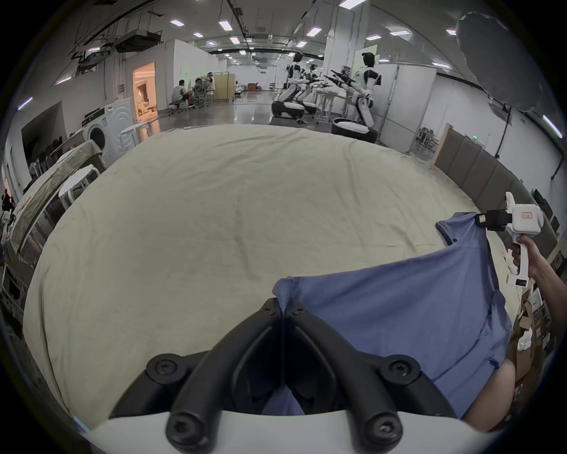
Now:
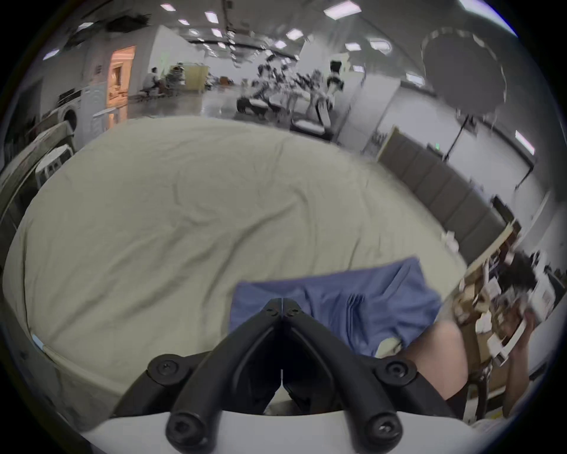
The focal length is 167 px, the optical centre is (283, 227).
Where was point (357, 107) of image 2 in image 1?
[396, 101]
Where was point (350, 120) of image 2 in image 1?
[391, 116]
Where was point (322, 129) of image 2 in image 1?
[365, 128]
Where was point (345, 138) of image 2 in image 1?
[389, 137]
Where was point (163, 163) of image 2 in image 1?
[210, 197]
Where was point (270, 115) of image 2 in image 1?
[307, 117]
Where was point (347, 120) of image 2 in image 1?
[387, 117]
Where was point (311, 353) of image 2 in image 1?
on the gripper
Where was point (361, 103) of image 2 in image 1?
[399, 97]
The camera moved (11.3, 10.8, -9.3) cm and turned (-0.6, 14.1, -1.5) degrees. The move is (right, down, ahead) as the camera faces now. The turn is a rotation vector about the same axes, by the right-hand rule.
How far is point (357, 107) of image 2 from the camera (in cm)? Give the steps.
Same point in image 1: (396, 101)
Lens distortion: too large to triangulate
Depth by eye ≈ 262.9 cm
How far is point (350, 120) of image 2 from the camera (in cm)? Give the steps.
Same point in image 1: (391, 116)
Lens distortion: too large to triangulate
Depth by eye ≈ 288.1 cm
